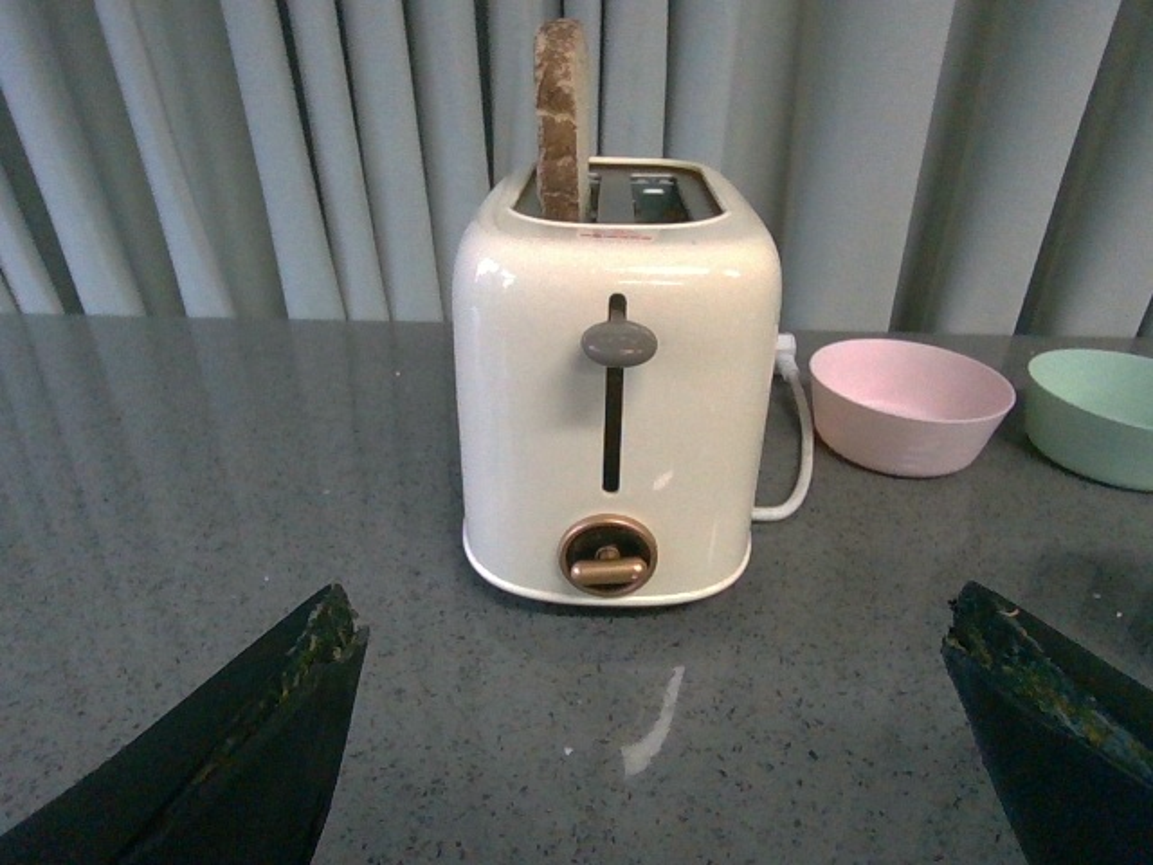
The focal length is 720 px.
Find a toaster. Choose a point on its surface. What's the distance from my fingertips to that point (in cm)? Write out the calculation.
Where the fingertips would meet: at (639, 594), depth ~ 10.2 cm
Toaster: at (615, 334), depth ~ 22.5 cm
Forward = object depth - fingertip depth = 22.5 - 10.2 = 12.3 cm
Right of the fingertips ~ 0.3 cm
Down from the fingertips ~ -5.5 cm
Straight-line distance = sqrt(forward**2 + right**2 + down**2) = sqrt(12.3**2 + 0.3**2 + (-5.5)**2) = 13.5 cm
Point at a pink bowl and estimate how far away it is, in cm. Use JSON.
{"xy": [923, 427], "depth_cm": 38.5}
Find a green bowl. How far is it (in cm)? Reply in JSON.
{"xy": [1110, 433], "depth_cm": 39.1}
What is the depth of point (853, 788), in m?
0.242
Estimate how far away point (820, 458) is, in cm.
42.7
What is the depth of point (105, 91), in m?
0.547
